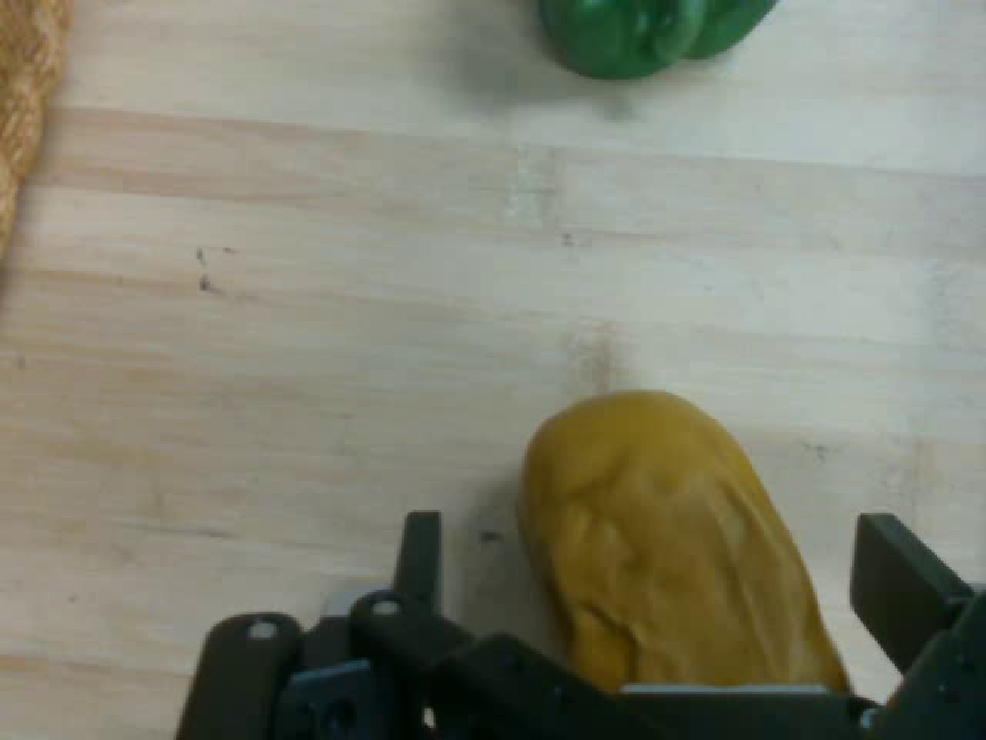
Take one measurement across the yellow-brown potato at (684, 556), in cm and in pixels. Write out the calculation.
Actual size ≈ 4.4 cm
Endpoints: (559, 603), (781, 520)
Size in the image = √((781 - 559)² + (603 - 520)²) = 237 px
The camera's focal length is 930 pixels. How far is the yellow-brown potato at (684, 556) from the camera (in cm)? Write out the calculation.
Distance = focal length · actual size / size in the image = 930 · 4.4 / 237 = 17.3 cm
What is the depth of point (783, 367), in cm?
22.9
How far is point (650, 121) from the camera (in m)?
0.25
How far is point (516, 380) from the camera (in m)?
0.23
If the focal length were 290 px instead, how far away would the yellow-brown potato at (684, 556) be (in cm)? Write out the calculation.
Distance = focal length · actual size / size in the image = 290 · 4.4 / 237 = 5.4 cm
